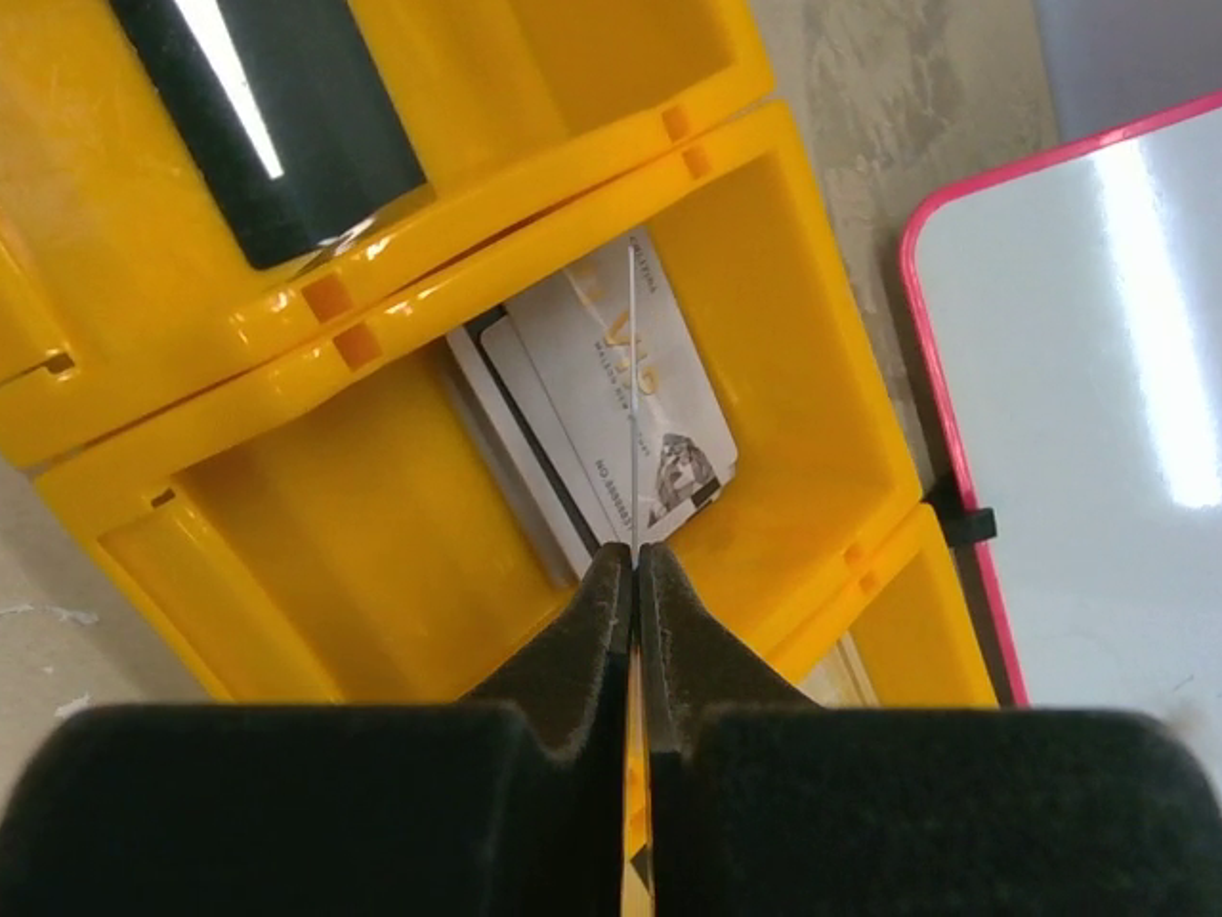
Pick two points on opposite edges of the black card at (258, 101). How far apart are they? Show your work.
Physical size ≈ 5.2 cm
Edge pixels: (186, 140), (365, 45)
Size in the image = √((365 − 186)² + (140 − 45)²) = 203 px
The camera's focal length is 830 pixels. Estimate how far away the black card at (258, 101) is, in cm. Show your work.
Depth = focal length × physical size ÷ size in the image = 830 × 5.2 ÷ 203 = 21.3 cm
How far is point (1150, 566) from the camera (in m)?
0.343
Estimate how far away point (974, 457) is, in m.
0.342
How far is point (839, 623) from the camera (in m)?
0.223
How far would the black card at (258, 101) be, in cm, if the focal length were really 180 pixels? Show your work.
Depth = focal length × physical size ÷ size in the image = 180 × 5.2 ÷ 203 = 4.6 cm
